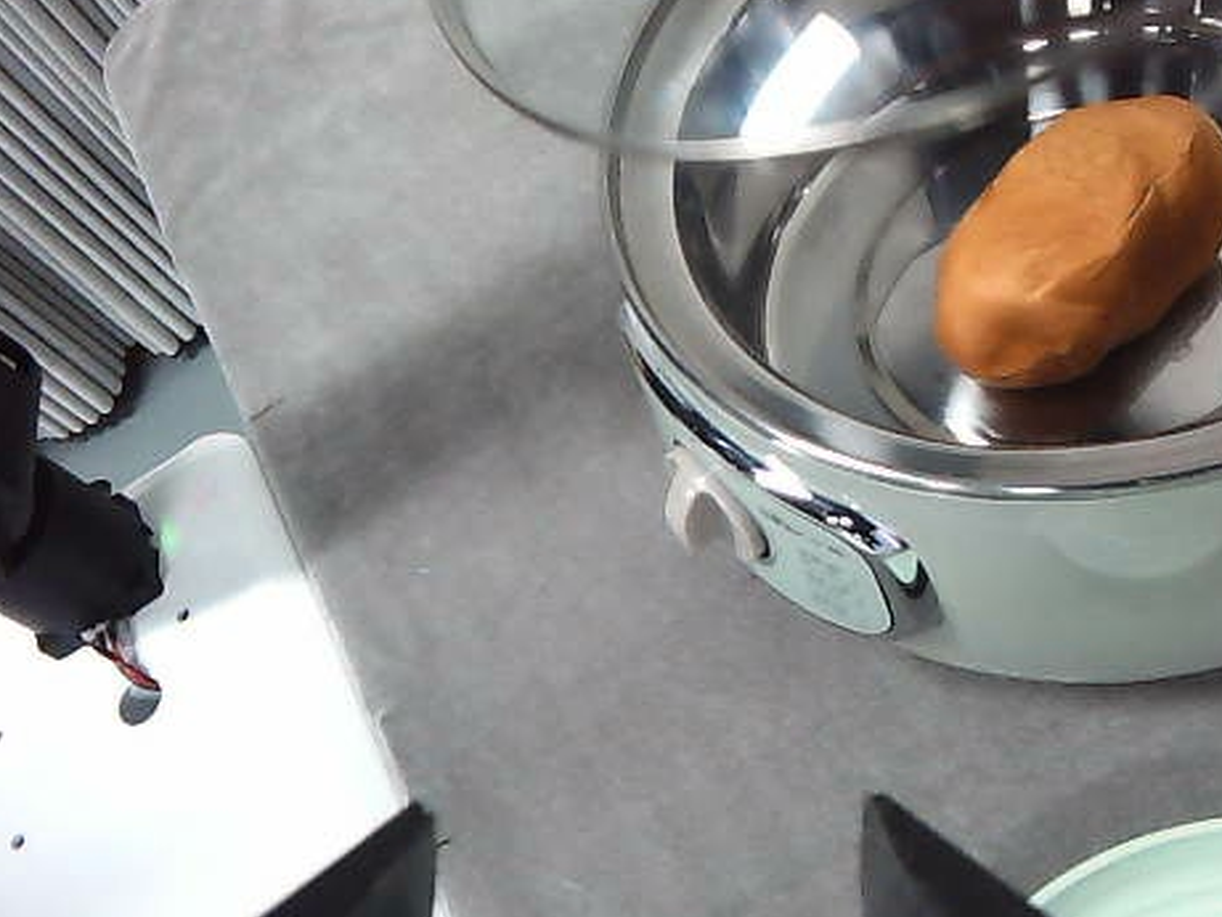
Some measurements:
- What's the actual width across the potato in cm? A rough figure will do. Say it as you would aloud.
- Six centimetres
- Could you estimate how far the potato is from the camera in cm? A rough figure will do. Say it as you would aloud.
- Thirty-one centimetres
